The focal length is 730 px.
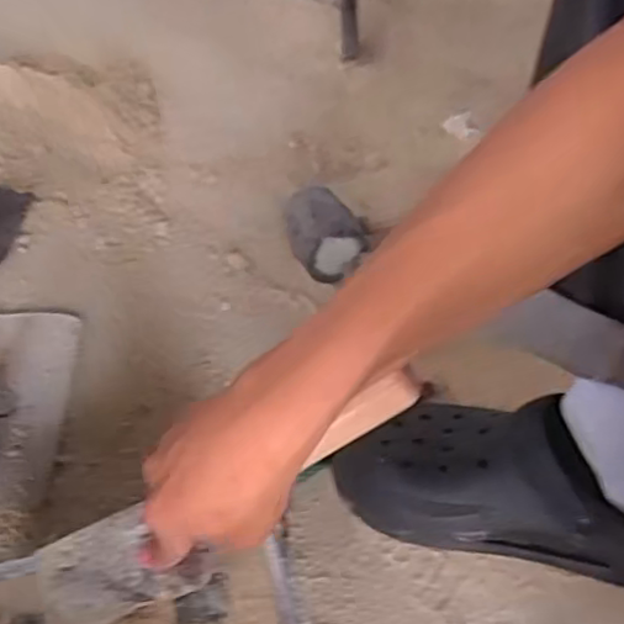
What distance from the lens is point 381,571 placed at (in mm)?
588

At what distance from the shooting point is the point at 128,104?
0.976m

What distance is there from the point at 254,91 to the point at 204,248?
12.20 inches

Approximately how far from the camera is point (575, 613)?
569 millimetres

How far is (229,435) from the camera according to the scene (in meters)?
0.340

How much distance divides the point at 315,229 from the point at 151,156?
0.919 feet

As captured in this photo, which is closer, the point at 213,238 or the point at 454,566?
the point at 454,566

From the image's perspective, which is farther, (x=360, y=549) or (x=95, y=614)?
(x=360, y=549)

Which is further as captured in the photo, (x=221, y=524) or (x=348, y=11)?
(x=348, y=11)

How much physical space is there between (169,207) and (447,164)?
336 millimetres

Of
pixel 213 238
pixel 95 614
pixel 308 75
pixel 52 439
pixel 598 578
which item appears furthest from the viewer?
pixel 308 75

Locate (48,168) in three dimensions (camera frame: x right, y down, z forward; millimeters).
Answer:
(-331, -177, 896)

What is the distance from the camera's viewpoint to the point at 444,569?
590mm

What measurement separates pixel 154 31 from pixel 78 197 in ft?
1.376

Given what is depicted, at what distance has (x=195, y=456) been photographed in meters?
0.349

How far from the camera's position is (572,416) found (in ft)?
1.804

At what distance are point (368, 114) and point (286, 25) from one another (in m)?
0.241

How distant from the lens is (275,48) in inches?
44.58

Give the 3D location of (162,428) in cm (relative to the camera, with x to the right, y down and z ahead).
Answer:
(-14.2, 11.0, 66.6)

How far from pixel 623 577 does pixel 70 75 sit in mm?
841

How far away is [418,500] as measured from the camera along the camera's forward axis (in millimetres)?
564

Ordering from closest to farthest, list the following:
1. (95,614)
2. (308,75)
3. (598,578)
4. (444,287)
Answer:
1. (444,287)
2. (95,614)
3. (598,578)
4. (308,75)

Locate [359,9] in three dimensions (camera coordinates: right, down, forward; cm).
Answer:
(5.3, -43.2, 118.3)
